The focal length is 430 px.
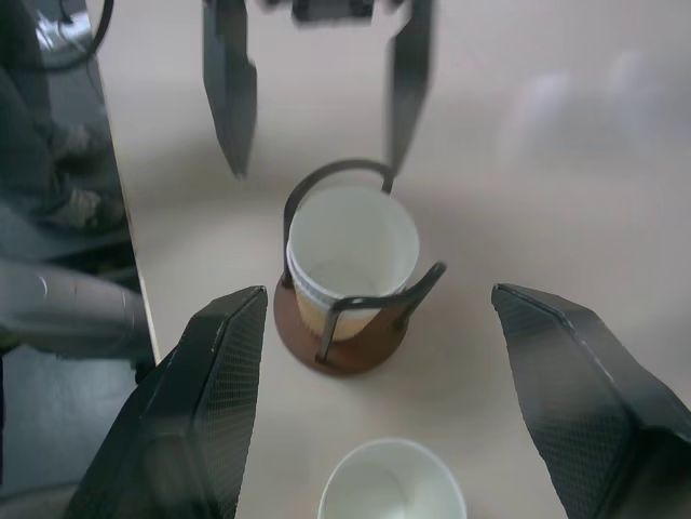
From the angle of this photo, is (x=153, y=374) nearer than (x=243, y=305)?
Yes

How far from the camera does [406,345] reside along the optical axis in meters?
0.315

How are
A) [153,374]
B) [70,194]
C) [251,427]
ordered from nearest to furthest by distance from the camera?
1. [153,374]
2. [251,427]
3. [70,194]

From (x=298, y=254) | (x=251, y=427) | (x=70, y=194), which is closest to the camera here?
(x=251, y=427)

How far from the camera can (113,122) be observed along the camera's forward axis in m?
0.380

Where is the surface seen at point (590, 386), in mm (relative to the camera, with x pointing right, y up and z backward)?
(39, -20, -66)

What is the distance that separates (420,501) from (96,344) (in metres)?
0.395

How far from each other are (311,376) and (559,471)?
23.5 centimetres

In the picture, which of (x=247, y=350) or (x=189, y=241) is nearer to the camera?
(x=247, y=350)

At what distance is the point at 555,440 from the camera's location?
0.075 metres

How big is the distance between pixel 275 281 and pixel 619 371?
0.908 feet

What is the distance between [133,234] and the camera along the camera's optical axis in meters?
0.335

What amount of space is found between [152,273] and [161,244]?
2.4cm

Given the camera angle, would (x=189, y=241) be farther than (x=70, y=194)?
No

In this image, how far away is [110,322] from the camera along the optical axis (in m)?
0.479

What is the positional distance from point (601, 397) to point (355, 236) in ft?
0.722

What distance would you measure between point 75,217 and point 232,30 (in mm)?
1094

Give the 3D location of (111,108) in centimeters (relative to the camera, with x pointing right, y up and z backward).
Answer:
(-20.9, 13.8, -38.6)

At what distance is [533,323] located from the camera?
0.084m

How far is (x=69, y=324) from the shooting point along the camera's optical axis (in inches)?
16.75

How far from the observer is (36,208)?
99.1cm

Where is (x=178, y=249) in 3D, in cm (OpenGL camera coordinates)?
(-12.6, 0.8, -33.2)

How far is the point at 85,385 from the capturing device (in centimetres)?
97.5
